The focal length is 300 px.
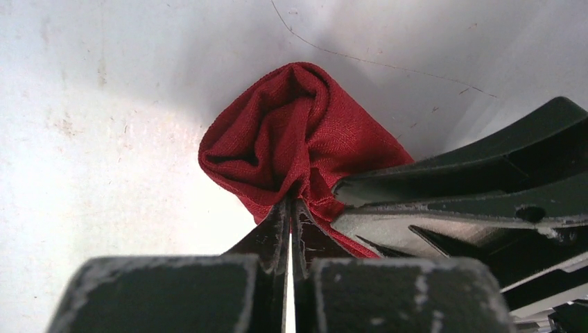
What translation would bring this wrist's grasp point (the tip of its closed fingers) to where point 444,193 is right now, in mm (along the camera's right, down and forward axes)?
(77, -5, 2)

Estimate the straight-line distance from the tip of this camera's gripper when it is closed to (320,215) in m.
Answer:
0.016

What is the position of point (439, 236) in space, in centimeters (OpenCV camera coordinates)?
(6.7, 3.2, 13.9)

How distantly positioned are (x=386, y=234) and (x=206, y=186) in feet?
0.326

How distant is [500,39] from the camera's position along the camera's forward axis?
0.528 feet

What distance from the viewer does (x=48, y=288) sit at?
18.4 cm

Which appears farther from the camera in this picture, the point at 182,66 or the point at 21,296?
the point at 21,296

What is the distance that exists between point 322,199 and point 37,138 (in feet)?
0.425

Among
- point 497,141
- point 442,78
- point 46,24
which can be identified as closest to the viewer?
point 46,24

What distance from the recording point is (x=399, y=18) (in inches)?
5.45

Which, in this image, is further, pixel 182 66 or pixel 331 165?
pixel 331 165

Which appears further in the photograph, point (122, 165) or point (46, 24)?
point (122, 165)

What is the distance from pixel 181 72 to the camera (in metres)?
0.127

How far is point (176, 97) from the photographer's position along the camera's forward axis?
0.133 metres

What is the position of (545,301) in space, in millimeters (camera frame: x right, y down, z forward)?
(114, 61, 134)

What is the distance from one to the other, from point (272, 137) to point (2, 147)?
116 millimetres

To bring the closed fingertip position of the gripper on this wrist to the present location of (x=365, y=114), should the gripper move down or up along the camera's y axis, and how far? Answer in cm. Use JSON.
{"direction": "up", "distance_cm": 4.4}

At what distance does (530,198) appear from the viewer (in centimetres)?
11.8

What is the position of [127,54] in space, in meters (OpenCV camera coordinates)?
(-0.067, -0.045, 0.118)

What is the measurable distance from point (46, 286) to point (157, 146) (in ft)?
0.413

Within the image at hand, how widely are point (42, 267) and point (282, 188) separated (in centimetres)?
15.4

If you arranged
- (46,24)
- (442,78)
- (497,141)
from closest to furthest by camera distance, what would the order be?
1. (46,24)
2. (497,141)
3. (442,78)

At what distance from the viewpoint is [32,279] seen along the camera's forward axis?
0.579 feet

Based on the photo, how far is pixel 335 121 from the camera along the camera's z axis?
135 mm

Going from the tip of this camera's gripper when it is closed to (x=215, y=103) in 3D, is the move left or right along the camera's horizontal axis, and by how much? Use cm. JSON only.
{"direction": "left", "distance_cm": 3.6}

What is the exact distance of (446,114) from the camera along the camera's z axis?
184 millimetres

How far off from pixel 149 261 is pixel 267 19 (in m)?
0.115
